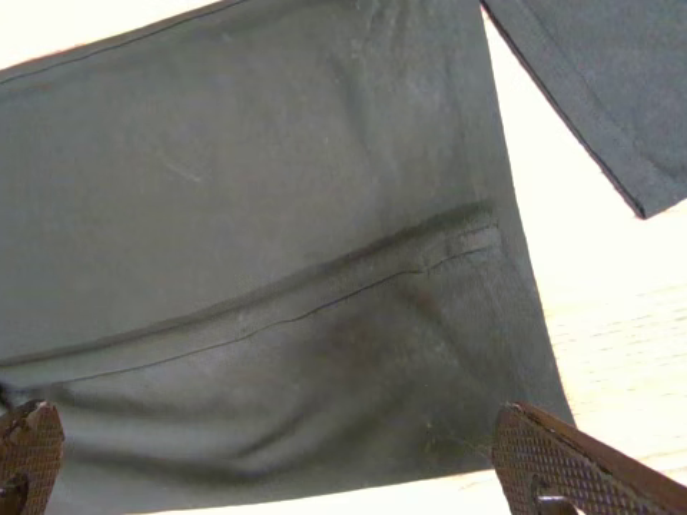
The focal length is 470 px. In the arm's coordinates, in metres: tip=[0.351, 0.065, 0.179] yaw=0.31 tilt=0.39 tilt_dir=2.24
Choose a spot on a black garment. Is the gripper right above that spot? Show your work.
Black garment: pixel (189, 215)
Going straight down, the gripper lands at: (321, 293)
Offset right in the picture ≈ -0.083 m
Offset up in the picture ≈ 0.046 m
Picture right, in the arm's axes = (cos(yaw), sin(yaw)) = (cos(0.31), sin(0.31)) = (0.952, 0.305)
Picture up, in the arm's axes = (-sin(yaw), cos(yaw)) = (-0.305, 0.952)
Move = offset right × picture right + offset up × picture up = -0.083 × (0.952, 0.305) + 0.046 × (-0.305, 0.952) = (-0.093, 0.018) m
Goal = tip + move = (0.351, 0.065) + (-0.093, 0.018) = (0.258, 0.083) m
Length of the move = √((-0.093)² + 0.018²) = 0.095 m
Lined up (within 0.02 m)? 0.095 ≥ 0.02, so no
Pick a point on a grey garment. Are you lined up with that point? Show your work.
Grey garment: pixel (631, 62)
Going straight down, the gripper lands at: (321, 293)
Offset right in the picture ≈ 0.164 m
Offset up in the picture ≈ 0.128 m
Picture right, in the arm's axes = (cos(yaw), sin(yaw)) = (cos(0.31), sin(0.31)) = (0.952, 0.305)
Picture up, in the arm's axes = (-sin(yaw), cos(yaw)) = (-0.305, 0.952)
Move = offset right × picture right + offset up × picture up = 0.164 × (0.952, 0.305) + 0.128 × (-0.305, 0.952) = (0.117, 0.172) m
Goal = tip + move = (0.351, 0.065) + (0.117, 0.172) = (0.468, 0.237) m
Length of the move = √(0.117² + 0.172²) = 0.208 m
Lined up (within 0.02 m)? 0.208 ≥ 0.02, so no
